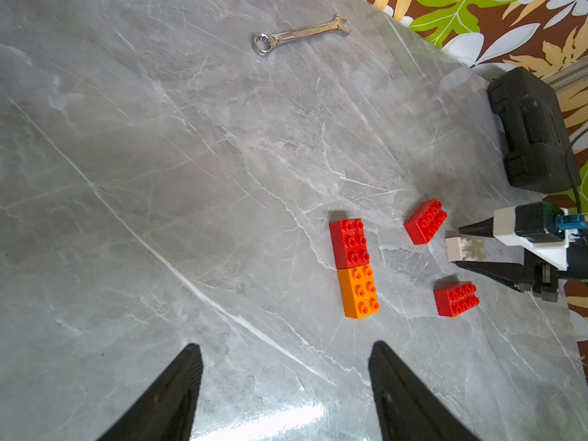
### What is the true 3D distance from point [103, 256] to point [502, 368]?
Looks like 54.7 centimeters.

### If I'm looking through this camera, how far away is point [575, 333]?
56.3 centimeters.

### Is distance camera to point [264, 75] smaller than 40 centimeters?
yes

### Guess how far point [94, 418] is from the lens.
Around 15.7 centimeters.

### How far is point [502, 368] from where the picture was taken?
That's 39.7 centimeters.

